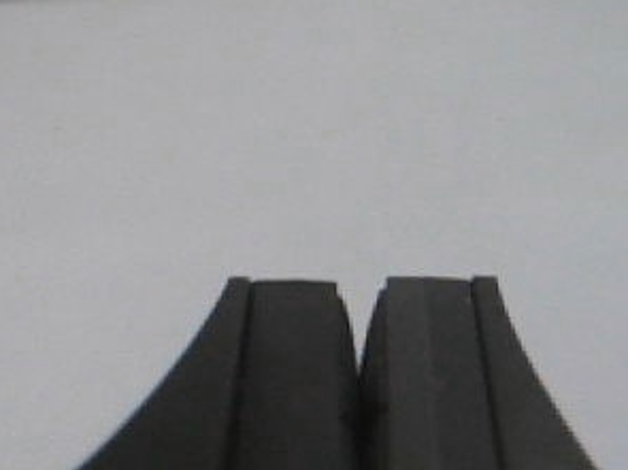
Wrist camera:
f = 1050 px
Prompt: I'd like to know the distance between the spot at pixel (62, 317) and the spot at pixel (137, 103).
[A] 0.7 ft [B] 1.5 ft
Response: B

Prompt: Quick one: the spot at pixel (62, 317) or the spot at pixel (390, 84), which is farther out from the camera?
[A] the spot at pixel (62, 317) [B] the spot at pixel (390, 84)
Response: B

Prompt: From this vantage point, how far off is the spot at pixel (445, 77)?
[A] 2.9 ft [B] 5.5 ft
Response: B

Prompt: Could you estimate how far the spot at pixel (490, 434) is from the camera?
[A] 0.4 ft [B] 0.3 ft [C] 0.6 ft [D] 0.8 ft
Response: A

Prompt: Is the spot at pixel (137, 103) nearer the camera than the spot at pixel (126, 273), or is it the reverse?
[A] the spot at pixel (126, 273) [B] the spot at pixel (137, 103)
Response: A

